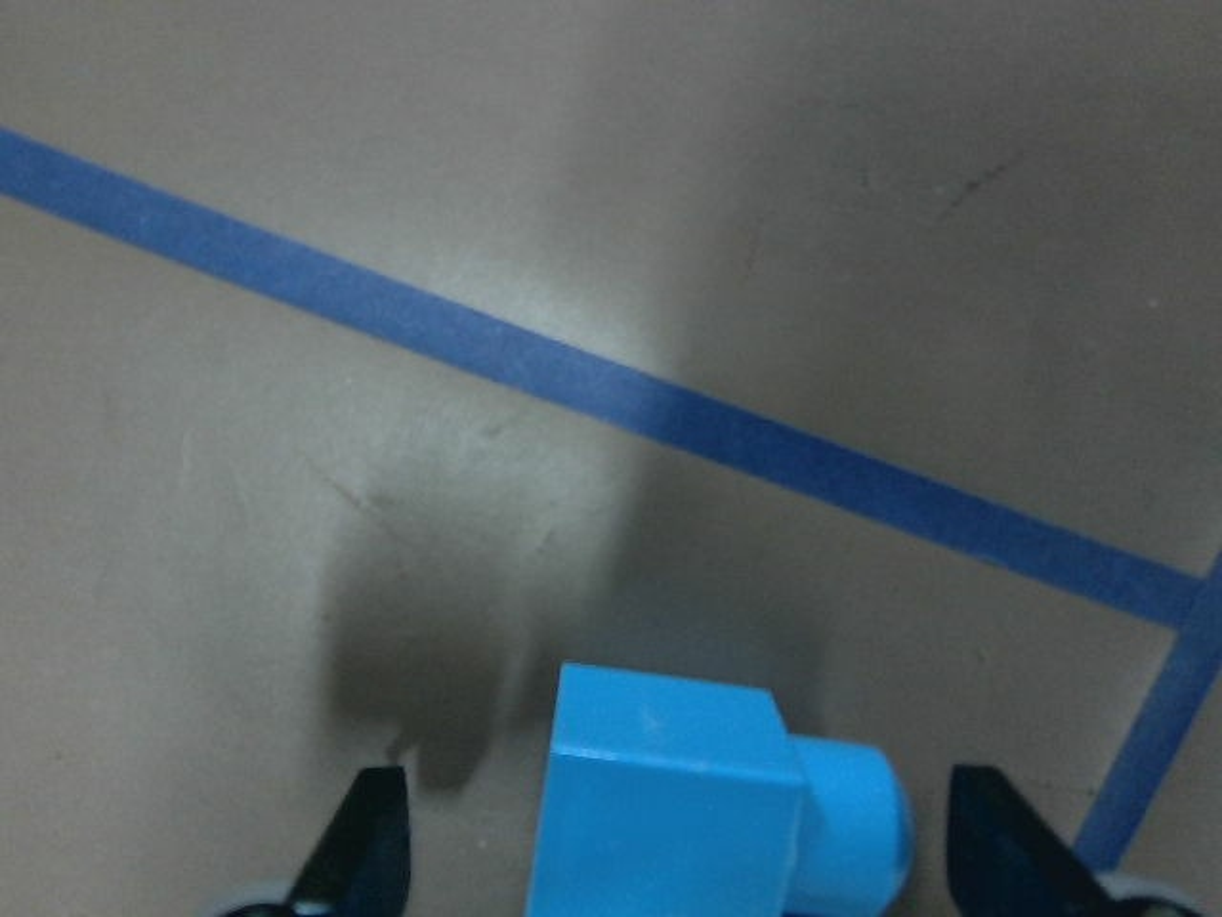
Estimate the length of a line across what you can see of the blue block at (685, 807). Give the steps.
Actual size ≈ 5.6 cm
Edge pixels: (544, 788), (905, 838)
Size in the image = √((905 - 544)² + (838 - 788)²) = 364 px
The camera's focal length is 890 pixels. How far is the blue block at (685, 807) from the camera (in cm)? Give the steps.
Depth = focal length × actual size / size in the image = 890 × 5.6 / 364 = 13.7 cm
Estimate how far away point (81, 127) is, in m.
0.141
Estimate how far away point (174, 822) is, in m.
0.162
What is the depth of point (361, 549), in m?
0.153
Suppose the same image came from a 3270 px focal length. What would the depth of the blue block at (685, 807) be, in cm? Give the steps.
Depth = focal length × actual size / size in the image = 3270 × 5.6 / 364 = 50.3 cm
